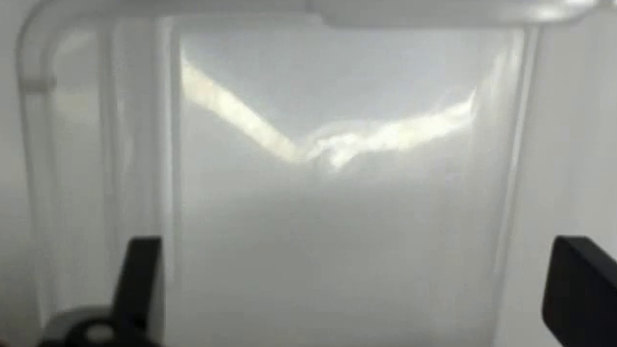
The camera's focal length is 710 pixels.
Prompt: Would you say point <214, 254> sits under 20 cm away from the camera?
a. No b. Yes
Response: a

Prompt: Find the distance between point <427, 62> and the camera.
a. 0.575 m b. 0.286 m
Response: b

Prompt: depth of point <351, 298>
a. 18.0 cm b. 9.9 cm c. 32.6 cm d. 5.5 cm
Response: c

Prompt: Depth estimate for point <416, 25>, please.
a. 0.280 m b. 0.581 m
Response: a

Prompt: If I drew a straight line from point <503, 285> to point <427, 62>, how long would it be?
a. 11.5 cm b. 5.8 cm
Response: a

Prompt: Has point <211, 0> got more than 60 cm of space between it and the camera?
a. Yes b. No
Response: b

